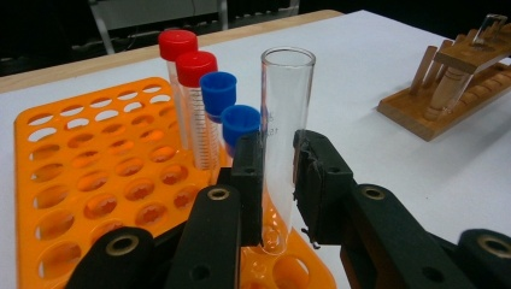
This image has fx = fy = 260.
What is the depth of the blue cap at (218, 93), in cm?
11.7
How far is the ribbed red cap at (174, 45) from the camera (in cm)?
13.7
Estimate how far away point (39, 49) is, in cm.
143.1
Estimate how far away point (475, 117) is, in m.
0.31
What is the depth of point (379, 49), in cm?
44.5
